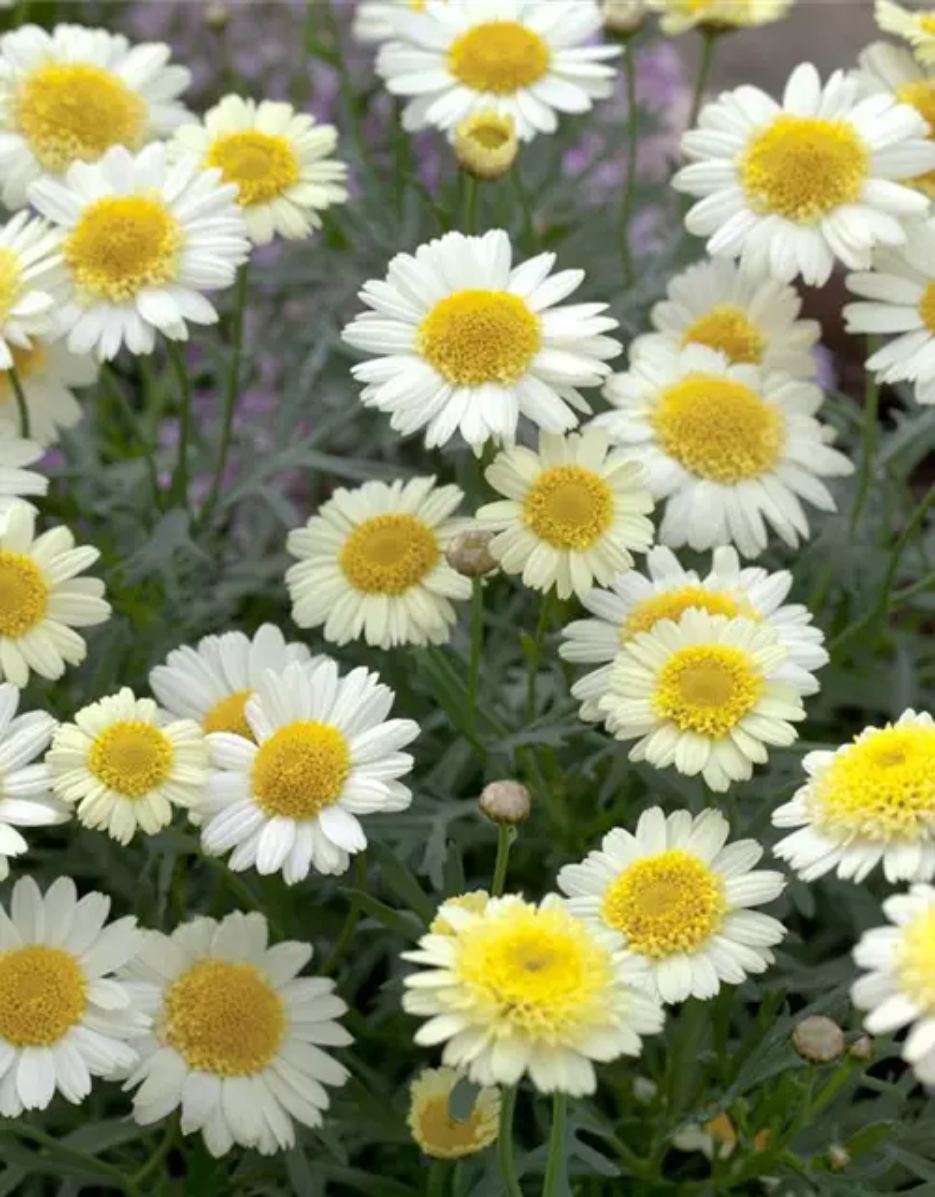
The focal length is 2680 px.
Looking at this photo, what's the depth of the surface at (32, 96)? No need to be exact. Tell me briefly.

Roughly 52 cm.

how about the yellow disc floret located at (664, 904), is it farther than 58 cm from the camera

No

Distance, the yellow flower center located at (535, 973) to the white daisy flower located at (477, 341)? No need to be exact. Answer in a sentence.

That's roughly 13 cm.

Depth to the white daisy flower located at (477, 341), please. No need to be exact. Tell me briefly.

Close to 45 cm.

